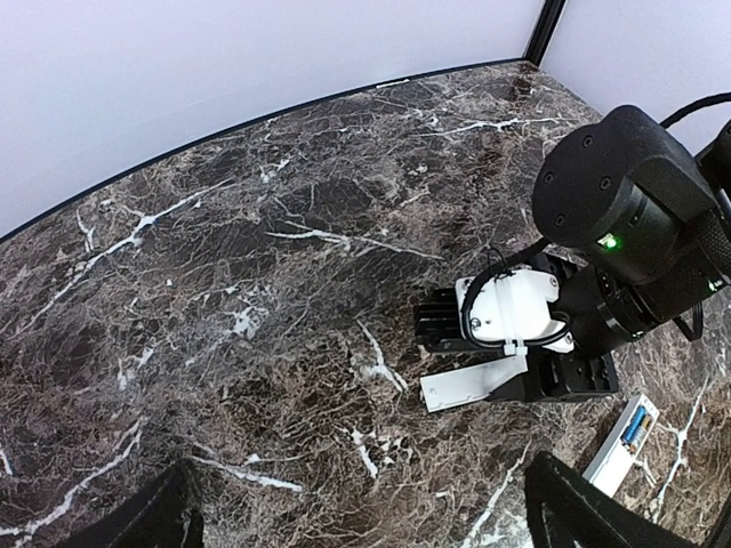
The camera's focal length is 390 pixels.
Is the surface at [238, 280] further back in the scene than the surface at [352, 440]? Return a boolean. True
The strip at [463, 385] further away than the surface at [591, 81]? Return a boolean. False
Work out how far the surface at [364, 500] is from the camera's viewpoint. Report lengths in metres. 0.251
In this image, is the surface at [571, 290] over 0.1 m away from the camera? Return a boolean. True
Measure how far the surface at [352, 440] and the strip at [463, 385] are from each other. Report lengths in metres. 0.100
At what distance from the camera does the surface at [401, 524] appear, in metres? 0.242
Range to the surface at [284, 442], in metres? 0.269
